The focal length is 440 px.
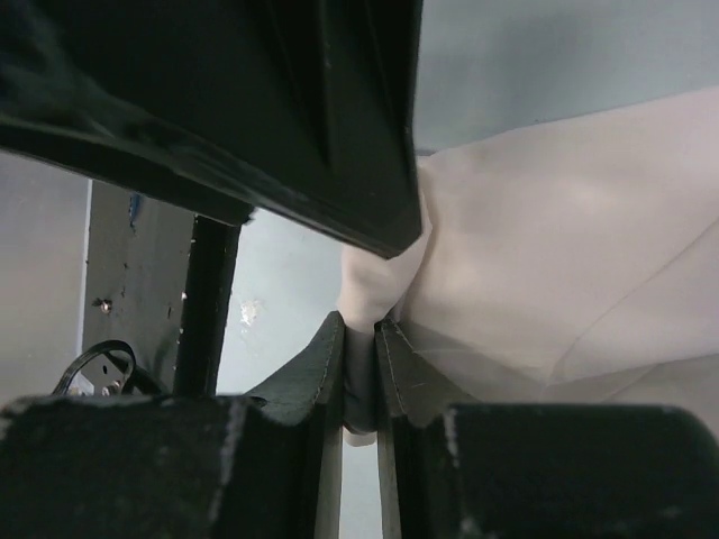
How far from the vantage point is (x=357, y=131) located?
0.08 metres

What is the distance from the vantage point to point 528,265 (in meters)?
0.12

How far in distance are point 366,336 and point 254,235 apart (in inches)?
3.89

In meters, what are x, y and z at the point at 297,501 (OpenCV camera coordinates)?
(-0.009, 0.032, 0.061)

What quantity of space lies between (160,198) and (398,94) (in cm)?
8.7

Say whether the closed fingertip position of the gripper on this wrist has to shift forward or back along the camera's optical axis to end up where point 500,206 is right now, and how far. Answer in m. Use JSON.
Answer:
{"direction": "back", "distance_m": 0.019}

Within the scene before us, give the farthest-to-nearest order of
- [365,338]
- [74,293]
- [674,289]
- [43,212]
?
[43,212] > [74,293] > [365,338] > [674,289]

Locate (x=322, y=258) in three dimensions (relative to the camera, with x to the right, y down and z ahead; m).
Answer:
(-0.017, -0.006, 0.179)

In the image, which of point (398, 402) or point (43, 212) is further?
point (43, 212)

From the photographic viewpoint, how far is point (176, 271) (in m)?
0.24

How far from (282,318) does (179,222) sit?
9.0cm

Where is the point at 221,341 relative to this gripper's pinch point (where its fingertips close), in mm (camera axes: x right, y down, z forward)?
(-72, 19, 77)

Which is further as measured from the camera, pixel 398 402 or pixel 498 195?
pixel 498 195

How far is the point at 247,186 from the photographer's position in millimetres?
68

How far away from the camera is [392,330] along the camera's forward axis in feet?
0.40

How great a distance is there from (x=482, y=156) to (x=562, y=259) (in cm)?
4.0

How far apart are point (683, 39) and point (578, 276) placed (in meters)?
0.06

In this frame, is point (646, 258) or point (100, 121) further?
point (646, 258)

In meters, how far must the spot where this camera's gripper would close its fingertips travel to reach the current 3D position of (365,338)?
0.02

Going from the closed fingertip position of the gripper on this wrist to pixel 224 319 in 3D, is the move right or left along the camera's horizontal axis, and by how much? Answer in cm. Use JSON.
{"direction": "left", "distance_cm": 7.1}

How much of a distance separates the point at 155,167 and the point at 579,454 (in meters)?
0.14

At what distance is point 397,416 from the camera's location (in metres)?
0.07

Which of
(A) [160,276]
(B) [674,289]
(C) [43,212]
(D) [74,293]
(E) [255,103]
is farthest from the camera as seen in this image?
(C) [43,212]

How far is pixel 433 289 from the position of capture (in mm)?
139

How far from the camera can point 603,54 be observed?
0.372 ft

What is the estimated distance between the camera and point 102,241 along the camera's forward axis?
288mm

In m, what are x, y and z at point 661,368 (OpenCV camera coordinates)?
(0.074, 0.024, 0.109)
